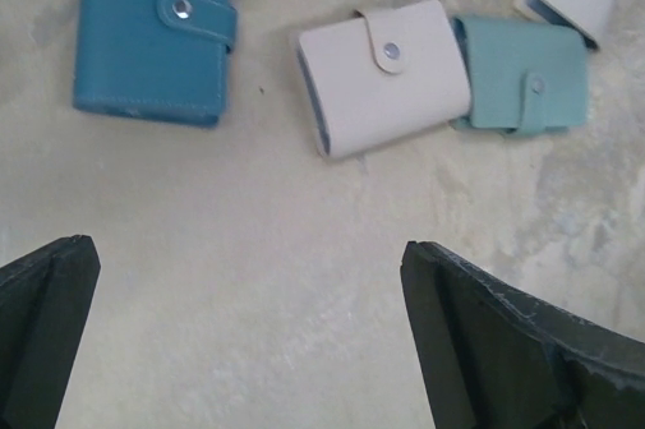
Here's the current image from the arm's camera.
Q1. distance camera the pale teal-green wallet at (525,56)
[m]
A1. 0.370 metres

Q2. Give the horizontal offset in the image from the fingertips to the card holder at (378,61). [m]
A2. 0.066 metres to the right

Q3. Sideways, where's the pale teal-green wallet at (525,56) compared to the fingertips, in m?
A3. 0.176 metres to the right

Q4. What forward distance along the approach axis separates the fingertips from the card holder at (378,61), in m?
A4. 0.172 metres

